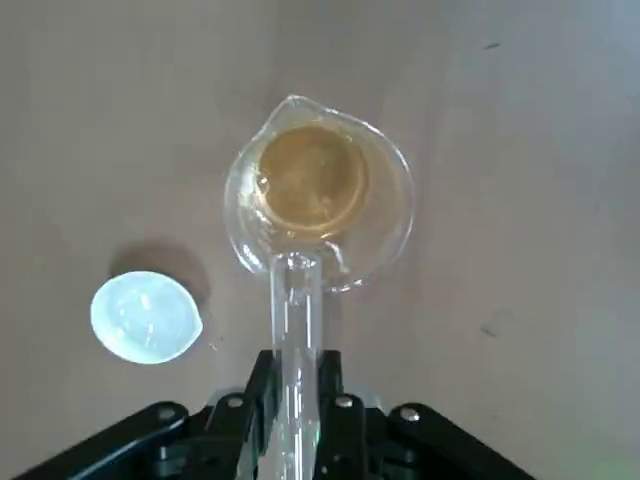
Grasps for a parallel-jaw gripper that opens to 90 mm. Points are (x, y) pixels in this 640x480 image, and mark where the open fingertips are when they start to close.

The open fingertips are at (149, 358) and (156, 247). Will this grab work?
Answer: Yes

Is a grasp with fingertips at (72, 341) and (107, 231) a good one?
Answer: No

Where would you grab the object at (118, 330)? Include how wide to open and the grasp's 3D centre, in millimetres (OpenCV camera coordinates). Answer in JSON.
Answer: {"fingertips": [[90, 275], [212, 334]], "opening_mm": 90, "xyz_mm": [-115, 42, 265]}

